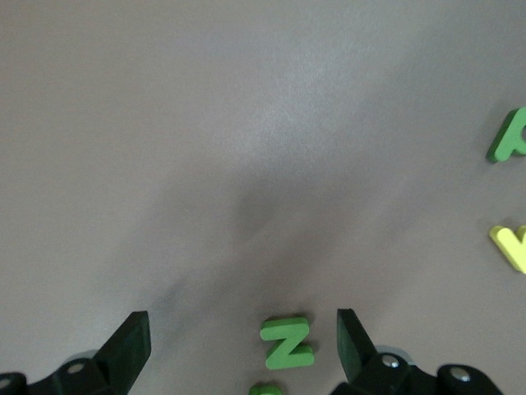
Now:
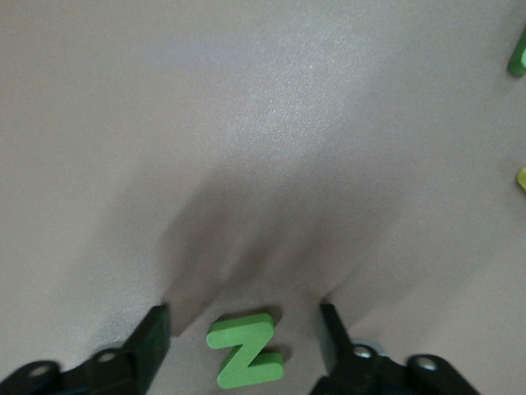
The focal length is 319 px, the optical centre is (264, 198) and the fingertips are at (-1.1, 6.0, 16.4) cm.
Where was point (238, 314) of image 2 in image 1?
[283, 316]
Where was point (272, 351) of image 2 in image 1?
[305, 345]
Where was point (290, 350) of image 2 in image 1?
[318, 344]
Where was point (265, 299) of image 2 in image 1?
[303, 306]
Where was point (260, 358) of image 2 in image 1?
[297, 349]
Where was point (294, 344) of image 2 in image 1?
[322, 340]
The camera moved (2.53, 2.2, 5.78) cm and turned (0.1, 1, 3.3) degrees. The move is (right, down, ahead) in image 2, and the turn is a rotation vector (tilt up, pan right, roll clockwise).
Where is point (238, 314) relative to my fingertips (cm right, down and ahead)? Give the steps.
Match in image 1: (283, 316)
Lens distortion: small
Without the rotation = (283, 316) rotated by (-0.1, -1, -3.3) degrees = (284, 315)
Shift in x = 284 − 238 = 46 px
Pixels from centre = 284 − 264 = 20 px
Depth = (focal length × move right − pixels from centre × move ahead) / shift = (319 × 2.53 − 20 × 5.78) / 46 = (807.07 − 115.6) / 46 = 691.47 / 46 = 15.0 cm
Right of the camera = (x − centre x) × depth / focal length = (238 − 264) × 15.0 / 319 = -1.2 cm
Down from the camera = (y − centre y) × depth / focal length = (314 − 198) × 15.0 / 319 = 5.5 cm
Offset = (right, down, depth) − fingertips = (-1.2, 5.5, 15.0) − (-1.1, 6.0, 16.4) = (-0.1, -0.5, -1.4) cm
Would closing now pinch that exact spot? yes
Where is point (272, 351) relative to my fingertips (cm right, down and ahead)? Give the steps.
Match in image 1: (305, 345)
Lens distortion: small
Without the rotation = (305, 345) rotated by (-0.1, -1, -3.3) degrees = (308, 343)
Shift in x = 308 − 272 = 36 px
Pixels from centre = 308 − 264 = 44 px
Depth = (focal length × move right − pixels from centre × move ahead) / shift = (319 × 2.53 − 44 × 5.78) / 36 = (807.07 − 254.32) / 36 = 552.75 / 36 = 15.4 cm
Right of the camera = (x − centre x) × depth / focal length = (272 − 264) × 15.4 / 319 = 0.4 cm
Down from the camera = (y − centre y) × depth / focal length = (351 − 198) × 15.4 / 319 = 7.4 cm
Offset = (right, down, depth) − fingertips = (0.4, 7.4, 15.4) − (-1.1, 6.0, 16.4) = (1.5, 1.4, -1.0) cm
Would closing now pinch that exact spot? maybe
